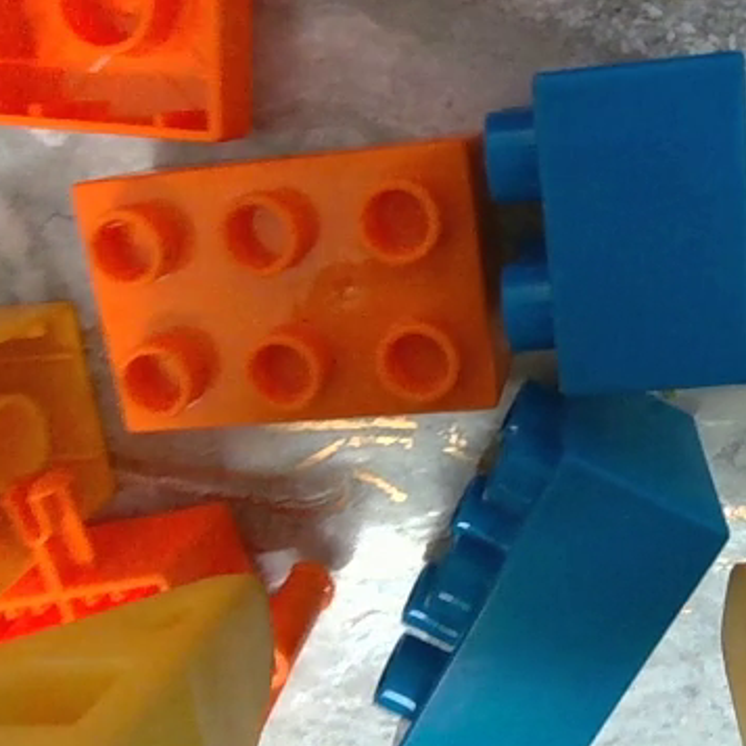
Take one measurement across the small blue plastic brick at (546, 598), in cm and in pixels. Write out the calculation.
Actual span: about 2.5 cm
Endpoints: (450, 546), (648, 654)
Apparent span = sqrt((648 - 450)^2 + (654 - 546)^2) = 226 px
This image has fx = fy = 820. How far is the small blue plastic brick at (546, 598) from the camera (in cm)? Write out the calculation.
Depth = focal length * actual span / apparent span = 820 * 2.5 / 226 = 9.1 cm
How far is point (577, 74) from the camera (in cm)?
7.4
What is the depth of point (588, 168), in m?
0.075
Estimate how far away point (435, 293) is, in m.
0.093
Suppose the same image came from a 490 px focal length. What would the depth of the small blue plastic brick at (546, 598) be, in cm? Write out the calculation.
Depth = focal length * actual span / apparent span = 490 * 2.5 / 226 = 5.4 cm
